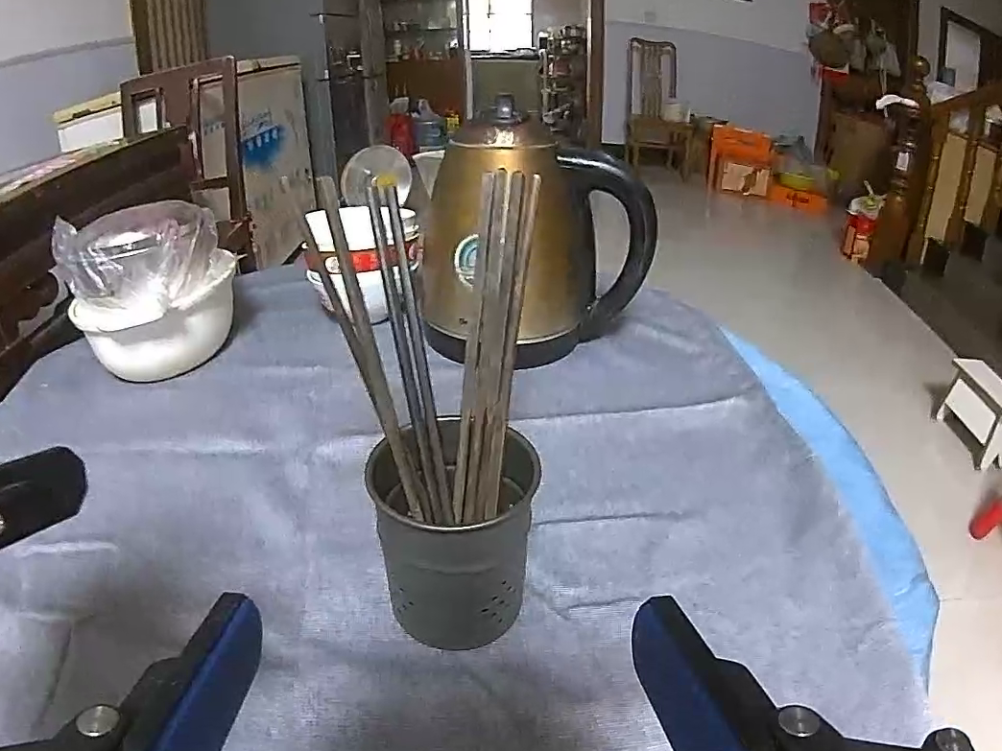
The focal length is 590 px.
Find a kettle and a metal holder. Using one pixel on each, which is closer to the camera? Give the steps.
Kettle: pixel (559, 260), depth ~ 48.2 cm
Metal holder: pixel (452, 547), depth ~ 25.3 cm
Depths: 25.3 < 48.2
Answer: metal holder
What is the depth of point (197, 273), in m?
0.512
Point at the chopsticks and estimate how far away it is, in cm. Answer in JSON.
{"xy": [484, 356], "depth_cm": 29.1}
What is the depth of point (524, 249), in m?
0.282
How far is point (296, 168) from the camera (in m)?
2.321
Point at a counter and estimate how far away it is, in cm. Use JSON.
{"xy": [624, 417], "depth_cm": 46.6}
